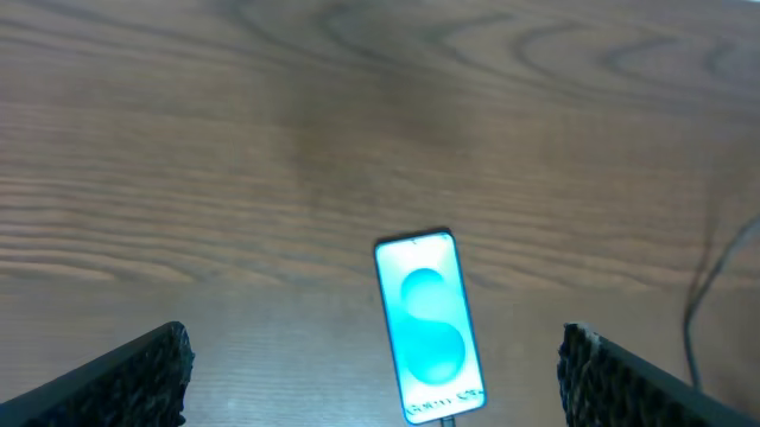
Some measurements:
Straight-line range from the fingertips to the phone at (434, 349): 26 cm.
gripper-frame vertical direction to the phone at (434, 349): Down.
